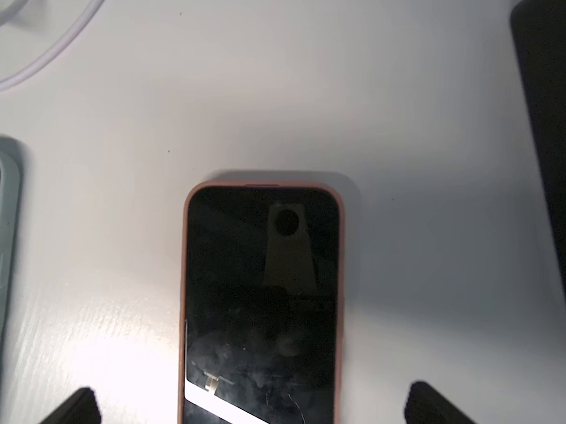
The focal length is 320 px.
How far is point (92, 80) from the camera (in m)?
0.170
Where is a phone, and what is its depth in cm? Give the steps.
Pixel: (262, 247)
Edges: (181, 335), (340, 339)
Size in pixels = √((340 - 181)² + (339 - 335)²) = 159 px
Physical size ≈ 7.4 cm
Distance = focal length · physical size / size in pixels = 320 · 7.4 / 159 = 14.9 cm
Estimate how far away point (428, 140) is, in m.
0.151
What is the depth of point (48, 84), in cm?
17.3
